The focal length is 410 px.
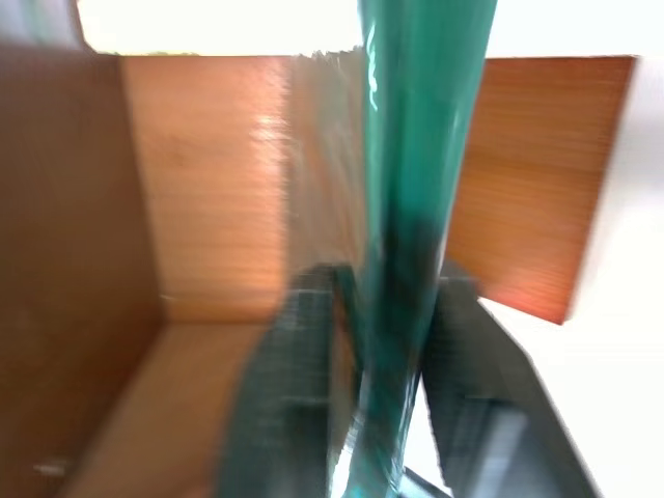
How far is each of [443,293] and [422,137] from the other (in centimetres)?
2.9

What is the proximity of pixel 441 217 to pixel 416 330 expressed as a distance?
0.068ft

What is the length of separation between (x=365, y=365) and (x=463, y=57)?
0.057m

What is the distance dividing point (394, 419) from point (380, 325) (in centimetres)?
2.7

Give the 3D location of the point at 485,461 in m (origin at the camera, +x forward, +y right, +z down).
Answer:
(0.063, 0.024, 0.033)

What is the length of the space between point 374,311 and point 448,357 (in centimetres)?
1.5

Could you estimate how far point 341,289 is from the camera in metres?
0.078

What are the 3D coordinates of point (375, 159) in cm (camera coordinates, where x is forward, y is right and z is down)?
(6.5, 0.7, -1.4)

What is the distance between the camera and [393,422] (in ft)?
0.291

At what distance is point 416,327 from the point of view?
0.237 feet

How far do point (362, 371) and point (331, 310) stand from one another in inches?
0.83

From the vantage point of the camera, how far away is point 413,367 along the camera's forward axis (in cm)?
7.7

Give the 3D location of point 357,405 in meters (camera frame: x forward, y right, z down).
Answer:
(0.091, 0.006, 0.035)

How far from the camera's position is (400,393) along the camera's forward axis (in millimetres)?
83

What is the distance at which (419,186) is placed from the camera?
0.206ft

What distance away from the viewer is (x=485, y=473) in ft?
0.209

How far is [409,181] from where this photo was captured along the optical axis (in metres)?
0.063

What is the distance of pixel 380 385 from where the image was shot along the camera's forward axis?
3.29 inches
